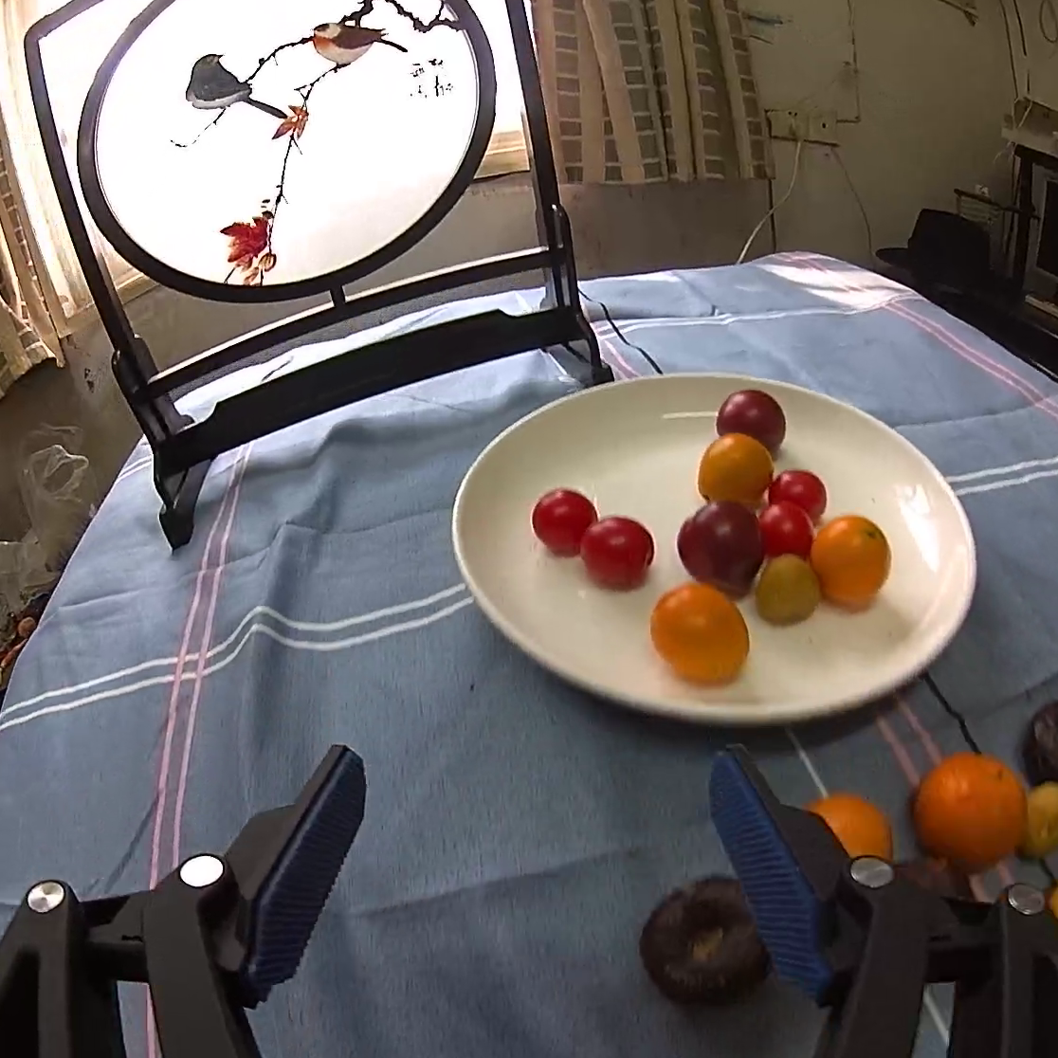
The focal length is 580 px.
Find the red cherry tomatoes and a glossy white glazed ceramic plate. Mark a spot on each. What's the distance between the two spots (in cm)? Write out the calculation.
Red cherry tomatoes: at (615, 552), depth ≈ 24.8 cm
Glossy white glazed ceramic plate: at (938, 515), depth ≈ 23.9 cm
Offset across the image ≈ 16.8 cm
Depth offset = 24.8 - 23.9 = 0.9 cm
Total distance = sqrt(offset across the image^2 + depth offset^2) = sqrt(16.8^2 + 0.9^2) = 16.8 cm
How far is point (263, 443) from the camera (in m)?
0.44
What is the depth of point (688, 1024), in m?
0.14
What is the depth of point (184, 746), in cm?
23.7
